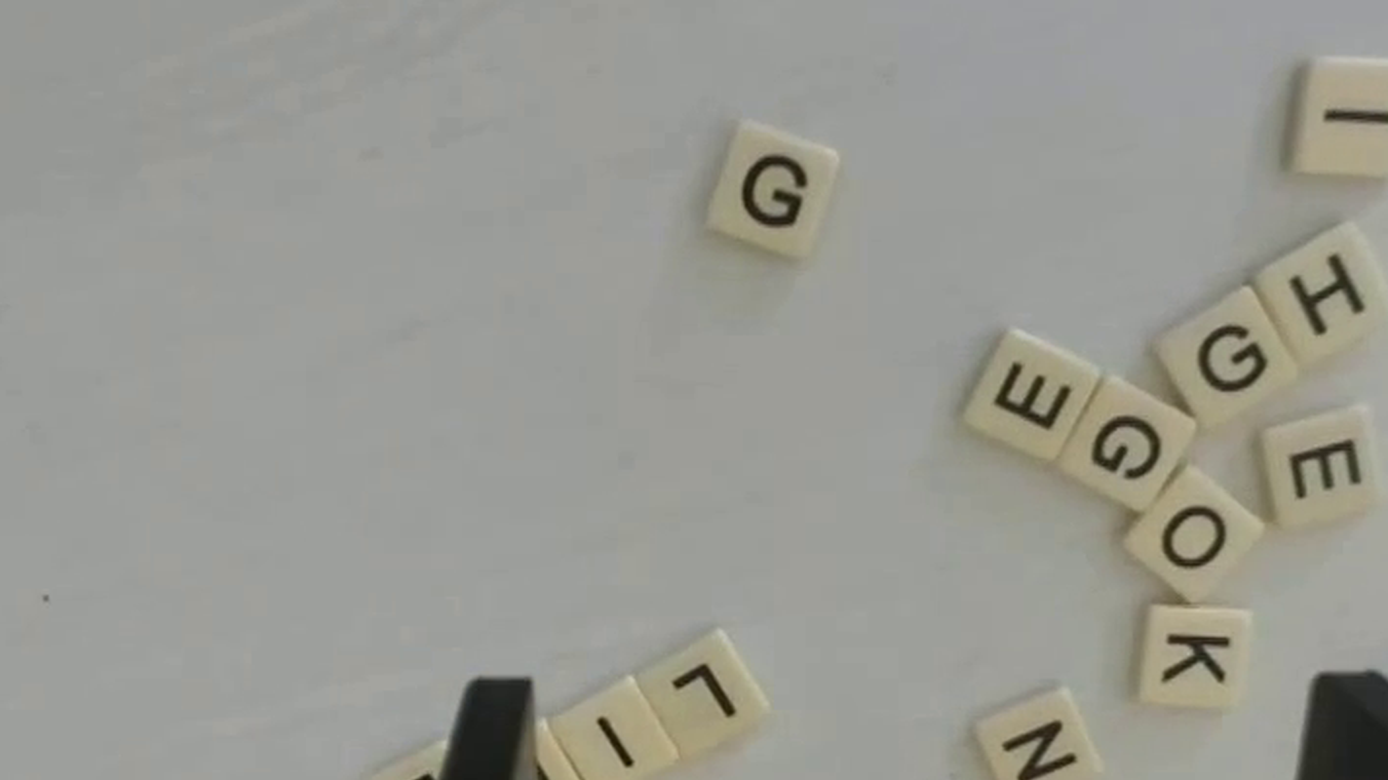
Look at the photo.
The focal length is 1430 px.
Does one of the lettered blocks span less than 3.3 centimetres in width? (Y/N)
Y
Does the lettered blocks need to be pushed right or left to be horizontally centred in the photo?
left
